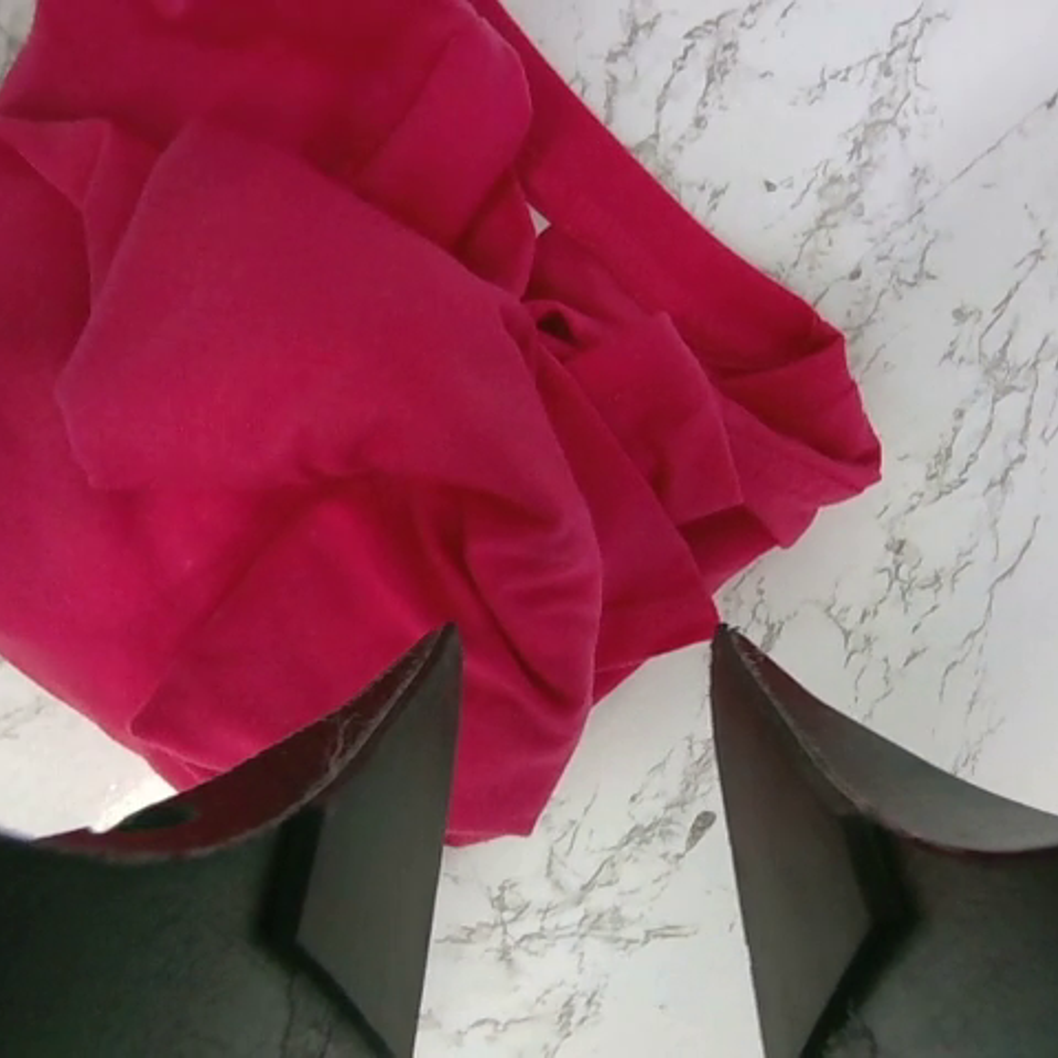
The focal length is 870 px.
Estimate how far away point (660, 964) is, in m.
0.292
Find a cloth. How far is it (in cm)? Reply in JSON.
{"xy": [263, 402], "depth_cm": 16.2}
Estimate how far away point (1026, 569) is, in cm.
29.4
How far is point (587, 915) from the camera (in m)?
0.281
